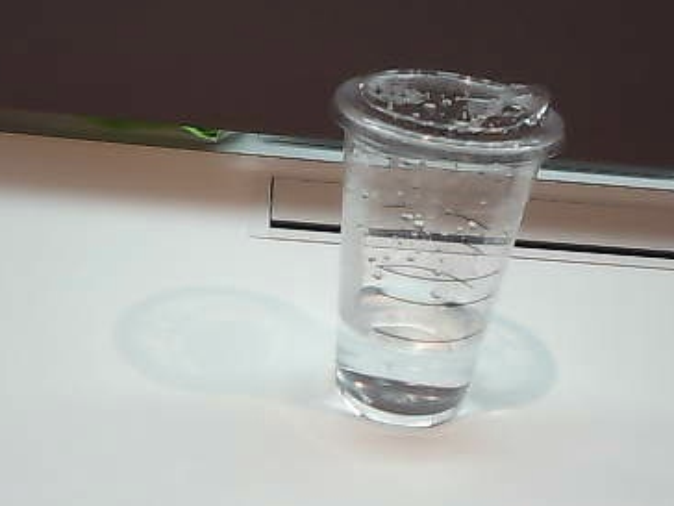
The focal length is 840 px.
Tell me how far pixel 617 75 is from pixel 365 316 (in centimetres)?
39.0

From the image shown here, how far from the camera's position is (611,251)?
615 millimetres

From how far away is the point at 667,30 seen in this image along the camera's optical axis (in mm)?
638

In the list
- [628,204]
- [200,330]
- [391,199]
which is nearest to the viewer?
[391,199]

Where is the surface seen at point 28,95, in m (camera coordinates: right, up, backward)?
(-0.241, 0.123, -0.666)

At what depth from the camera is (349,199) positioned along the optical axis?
1.149ft

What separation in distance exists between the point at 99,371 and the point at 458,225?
0.637 ft

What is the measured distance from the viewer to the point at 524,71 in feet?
2.145

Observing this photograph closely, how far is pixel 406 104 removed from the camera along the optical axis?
0.341 metres

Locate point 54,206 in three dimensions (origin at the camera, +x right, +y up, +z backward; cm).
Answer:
(-19.1, 3.1, -57.4)

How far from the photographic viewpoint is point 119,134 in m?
0.702

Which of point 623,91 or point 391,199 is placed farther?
point 623,91

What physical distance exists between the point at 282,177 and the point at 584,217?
24.1 cm

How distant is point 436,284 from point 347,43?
34.3 cm

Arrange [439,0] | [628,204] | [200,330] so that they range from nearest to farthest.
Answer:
[200,330], [439,0], [628,204]

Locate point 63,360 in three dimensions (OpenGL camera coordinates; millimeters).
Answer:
(-135, -53, -415)

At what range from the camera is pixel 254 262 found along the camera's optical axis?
0.535m

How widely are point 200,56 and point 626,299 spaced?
0.358m

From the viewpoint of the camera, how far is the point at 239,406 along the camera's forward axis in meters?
0.398

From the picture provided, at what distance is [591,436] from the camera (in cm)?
40.7

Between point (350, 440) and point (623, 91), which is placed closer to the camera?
point (350, 440)

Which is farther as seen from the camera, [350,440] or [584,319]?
[584,319]

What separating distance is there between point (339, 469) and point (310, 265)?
19.6 centimetres
